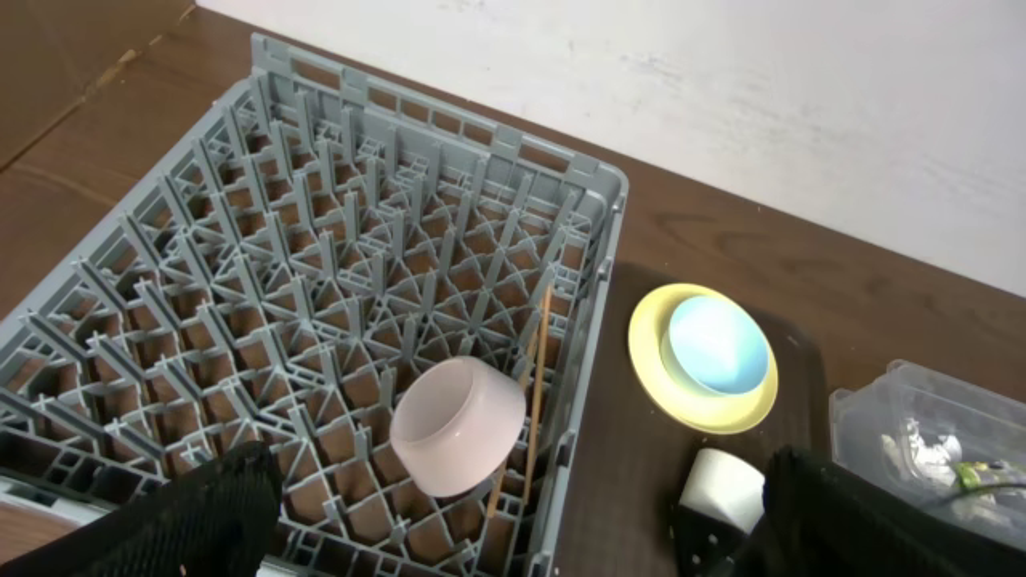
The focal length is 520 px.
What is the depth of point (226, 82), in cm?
69.1
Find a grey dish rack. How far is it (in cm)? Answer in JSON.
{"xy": [337, 247], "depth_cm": 57.6}
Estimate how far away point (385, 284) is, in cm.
56.8
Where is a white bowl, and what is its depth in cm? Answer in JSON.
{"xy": [457, 422], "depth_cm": 39.5}
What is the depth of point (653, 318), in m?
0.618
